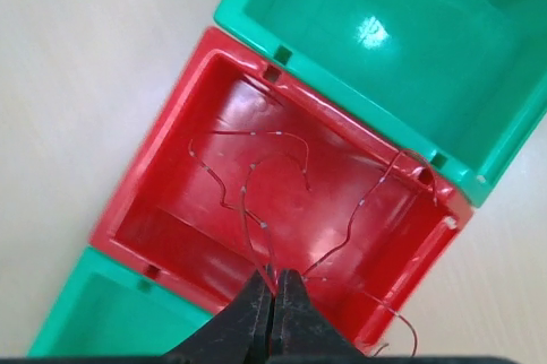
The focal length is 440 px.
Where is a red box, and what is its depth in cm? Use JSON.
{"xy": [164, 225], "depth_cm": 25.4}
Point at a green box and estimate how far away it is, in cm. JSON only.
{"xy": [449, 48], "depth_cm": 27.3}
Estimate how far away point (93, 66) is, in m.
0.268
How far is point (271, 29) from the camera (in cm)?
26.5
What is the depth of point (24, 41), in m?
0.263
